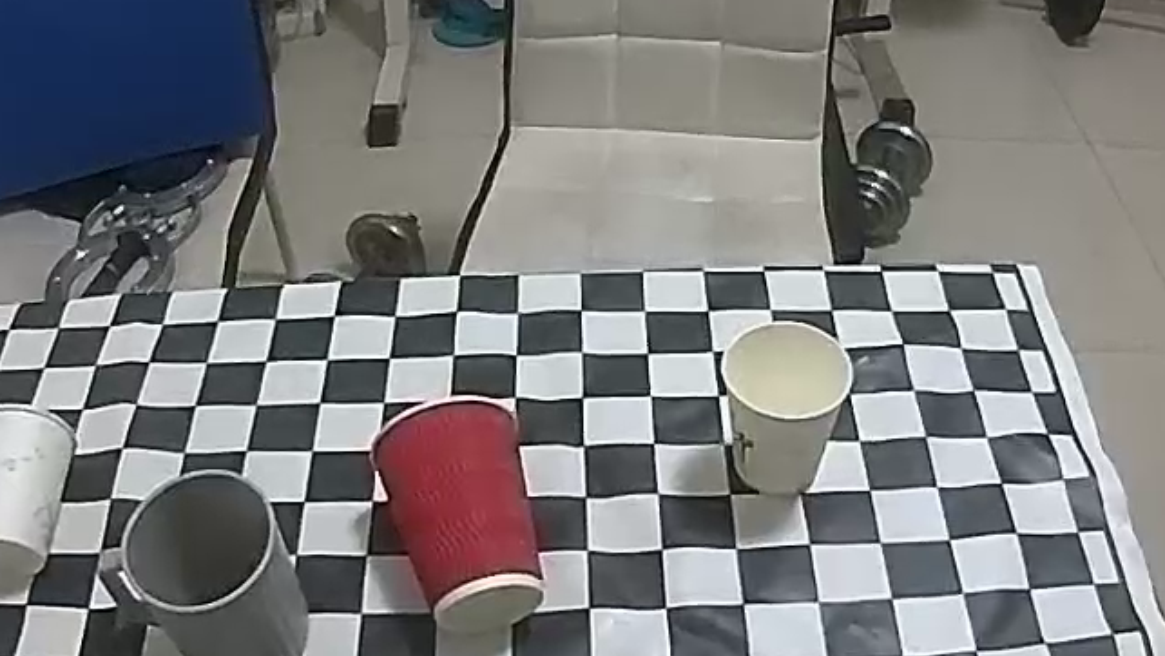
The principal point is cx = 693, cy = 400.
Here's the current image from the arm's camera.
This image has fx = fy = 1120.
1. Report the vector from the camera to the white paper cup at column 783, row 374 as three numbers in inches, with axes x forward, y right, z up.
(24.4, 2.1, 0.9)
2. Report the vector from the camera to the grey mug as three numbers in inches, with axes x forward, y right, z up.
(21.8, -9.5, -2.7)
